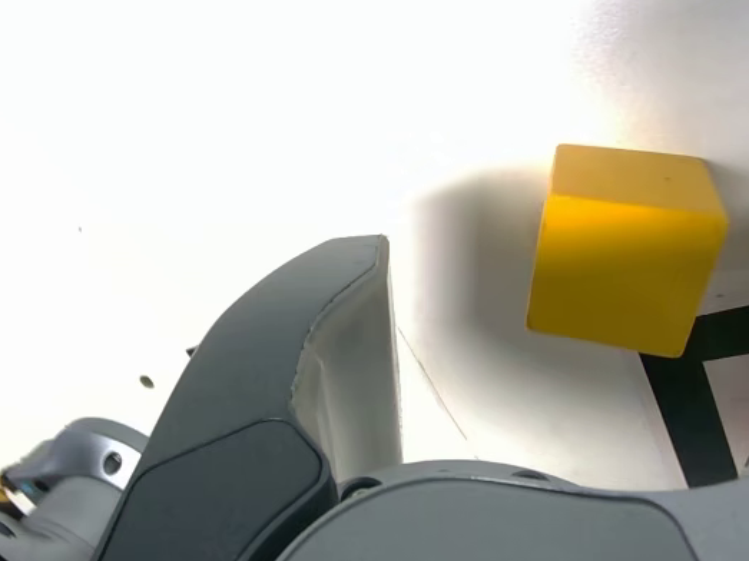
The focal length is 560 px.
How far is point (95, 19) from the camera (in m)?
0.190
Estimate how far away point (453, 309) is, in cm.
20.7
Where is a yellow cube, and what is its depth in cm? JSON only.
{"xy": [633, 226], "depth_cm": 12.9}
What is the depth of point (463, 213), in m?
0.185
